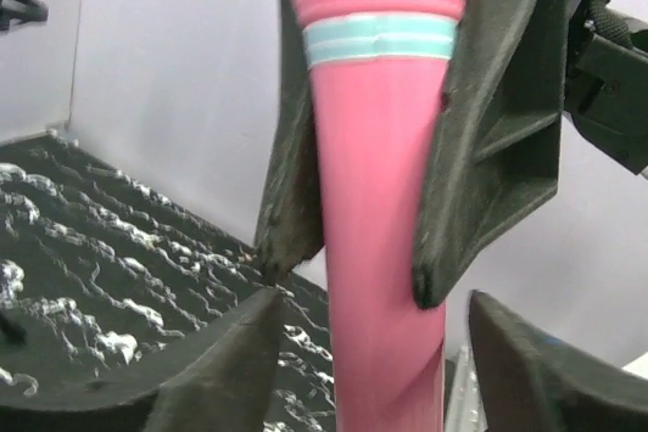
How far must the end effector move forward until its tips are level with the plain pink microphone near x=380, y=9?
0.8 in.
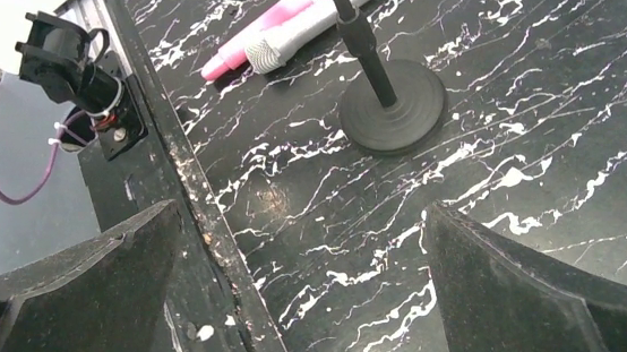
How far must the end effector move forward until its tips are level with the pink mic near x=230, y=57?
14.5 in.
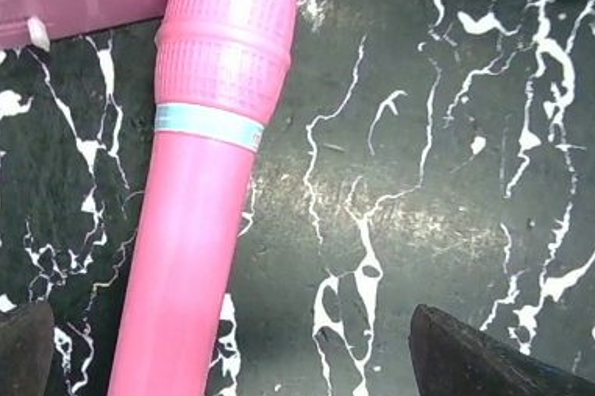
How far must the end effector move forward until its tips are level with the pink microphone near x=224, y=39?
3.5 in.
